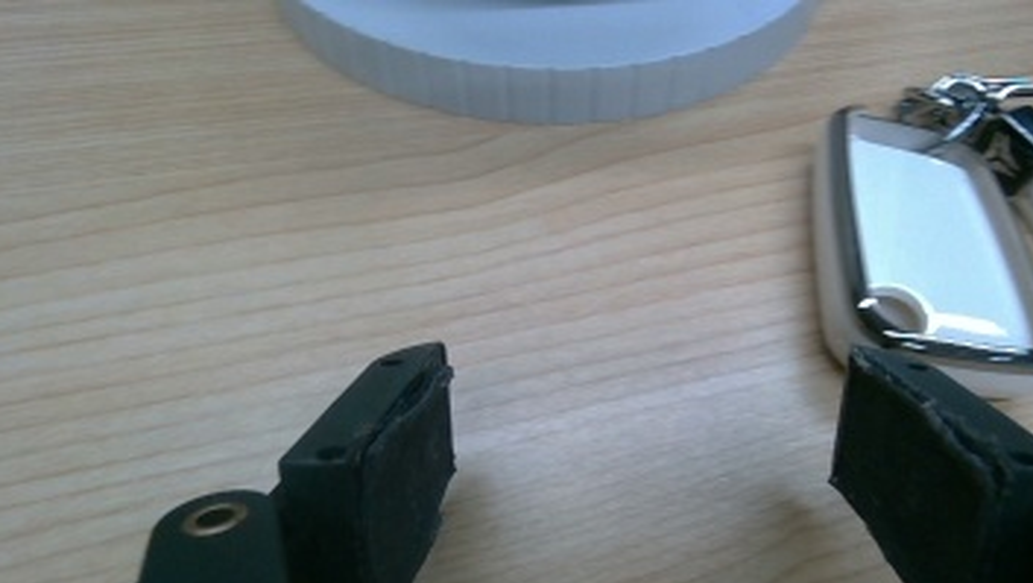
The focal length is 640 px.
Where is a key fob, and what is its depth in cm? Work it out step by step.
Position in the image: (932, 294)
Edges: (817, 253), (1028, 253)
Size in the image = 1028 − 817 = 211 px
Real size ≈ 4.1 cm
Distance from the camera = focal length × real size / size in the image = 640 × 4.1 / 211 = 12.4 cm
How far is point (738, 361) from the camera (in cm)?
12.5
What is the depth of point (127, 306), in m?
0.12
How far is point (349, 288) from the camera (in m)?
0.13
